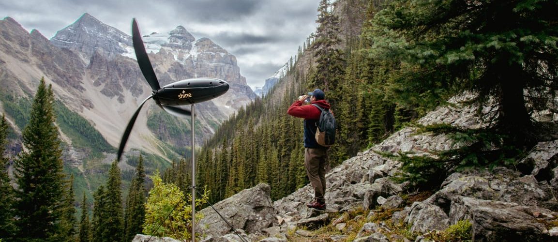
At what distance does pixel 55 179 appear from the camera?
2111 centimetres

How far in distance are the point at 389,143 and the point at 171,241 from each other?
15.7m

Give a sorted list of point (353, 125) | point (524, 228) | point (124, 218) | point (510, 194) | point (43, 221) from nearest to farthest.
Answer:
point (524, 228)
point (510, 194)
point (43, 221)
point (353, 125)
point (124, 218)

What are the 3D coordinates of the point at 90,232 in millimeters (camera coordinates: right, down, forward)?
(-27666, 16280, 42000)

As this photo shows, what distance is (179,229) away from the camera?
7.93 metres

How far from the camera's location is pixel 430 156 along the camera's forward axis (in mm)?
7324

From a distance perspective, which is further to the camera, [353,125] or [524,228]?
[353,125]

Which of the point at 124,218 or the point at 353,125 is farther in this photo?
the point at 124,218

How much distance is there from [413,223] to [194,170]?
150 inches

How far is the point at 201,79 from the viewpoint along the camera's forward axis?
4.75 m

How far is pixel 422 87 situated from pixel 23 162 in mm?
25925

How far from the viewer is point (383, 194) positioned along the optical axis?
7223 millimetres

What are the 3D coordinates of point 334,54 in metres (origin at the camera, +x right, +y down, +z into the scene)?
(4.47, -5.31, 23.02)

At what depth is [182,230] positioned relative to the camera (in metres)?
7.98

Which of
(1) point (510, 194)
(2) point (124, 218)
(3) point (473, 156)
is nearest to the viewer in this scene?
(1) point (510, 194)

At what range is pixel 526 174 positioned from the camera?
514 centimetres

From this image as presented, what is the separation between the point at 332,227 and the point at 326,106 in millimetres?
2788

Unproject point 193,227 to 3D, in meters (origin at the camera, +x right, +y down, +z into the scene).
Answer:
(-1.36, 1.69, 4.54)

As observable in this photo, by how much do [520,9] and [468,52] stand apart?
1.10 m

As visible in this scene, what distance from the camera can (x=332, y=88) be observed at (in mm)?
23078

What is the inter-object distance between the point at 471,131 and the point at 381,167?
5.49 meters

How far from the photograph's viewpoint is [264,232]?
7750mm

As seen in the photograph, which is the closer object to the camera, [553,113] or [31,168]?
[553,113]
